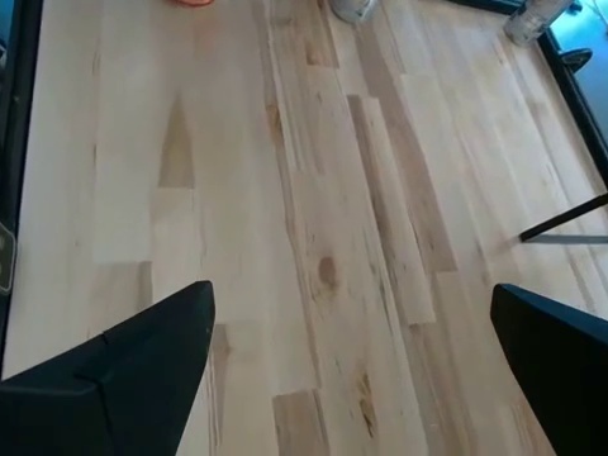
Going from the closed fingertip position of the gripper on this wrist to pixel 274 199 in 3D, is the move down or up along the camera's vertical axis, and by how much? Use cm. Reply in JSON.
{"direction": "up", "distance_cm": 4.7}

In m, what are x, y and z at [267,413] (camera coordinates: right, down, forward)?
(-0.029, 0.148, 0.328)

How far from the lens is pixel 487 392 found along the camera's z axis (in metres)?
0.395

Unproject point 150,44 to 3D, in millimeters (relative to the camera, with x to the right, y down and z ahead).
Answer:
(-161, -192, 436)

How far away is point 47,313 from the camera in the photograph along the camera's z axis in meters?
0.310

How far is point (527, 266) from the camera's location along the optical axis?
0.478 metres

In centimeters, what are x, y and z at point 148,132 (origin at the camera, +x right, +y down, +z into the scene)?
(-14.6, -9.1, 39.5)

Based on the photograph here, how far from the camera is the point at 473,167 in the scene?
0.517m

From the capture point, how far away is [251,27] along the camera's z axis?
0.492 meters

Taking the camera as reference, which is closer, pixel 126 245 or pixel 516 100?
pixel 126 245

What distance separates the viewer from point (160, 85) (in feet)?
1.376

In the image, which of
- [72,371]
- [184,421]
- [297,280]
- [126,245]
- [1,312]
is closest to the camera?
[72,371]

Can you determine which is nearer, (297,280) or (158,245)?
(158,245)

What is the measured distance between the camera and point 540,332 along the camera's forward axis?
85 millimetres

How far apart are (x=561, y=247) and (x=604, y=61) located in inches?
111.38

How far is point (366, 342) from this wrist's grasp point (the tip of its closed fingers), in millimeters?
286

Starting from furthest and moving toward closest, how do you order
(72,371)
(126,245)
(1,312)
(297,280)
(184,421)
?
(297,280) → (126,245) → (1,312) → (184,421) → (72,371)

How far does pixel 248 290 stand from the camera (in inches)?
14.34

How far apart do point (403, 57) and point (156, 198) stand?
0.389 metres

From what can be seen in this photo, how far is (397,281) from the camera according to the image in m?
0.414

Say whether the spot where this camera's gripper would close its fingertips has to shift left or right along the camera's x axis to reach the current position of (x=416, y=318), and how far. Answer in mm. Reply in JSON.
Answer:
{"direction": "right", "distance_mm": 95}

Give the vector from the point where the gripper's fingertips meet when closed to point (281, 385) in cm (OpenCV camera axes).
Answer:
(-3.4, 11.2, 23.1)

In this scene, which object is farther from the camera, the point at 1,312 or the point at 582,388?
the point at 1,312

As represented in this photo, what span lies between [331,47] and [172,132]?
244 mm

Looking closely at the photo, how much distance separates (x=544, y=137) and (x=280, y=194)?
1.419 ft

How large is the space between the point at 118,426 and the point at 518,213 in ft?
1.770

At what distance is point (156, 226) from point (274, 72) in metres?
0.230
